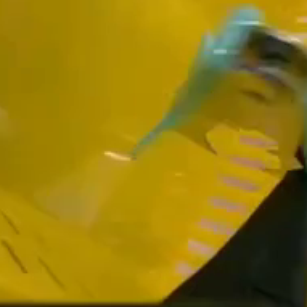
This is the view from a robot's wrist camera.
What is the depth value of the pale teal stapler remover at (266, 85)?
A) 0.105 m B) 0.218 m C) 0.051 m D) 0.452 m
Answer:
A
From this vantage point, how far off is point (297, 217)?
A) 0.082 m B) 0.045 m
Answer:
A
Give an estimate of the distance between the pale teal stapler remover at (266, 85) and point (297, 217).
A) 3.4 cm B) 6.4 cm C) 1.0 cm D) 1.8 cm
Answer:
A
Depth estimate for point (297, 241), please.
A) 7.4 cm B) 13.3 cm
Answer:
A
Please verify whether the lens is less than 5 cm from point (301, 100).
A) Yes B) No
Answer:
B
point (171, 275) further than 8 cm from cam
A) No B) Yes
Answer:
B
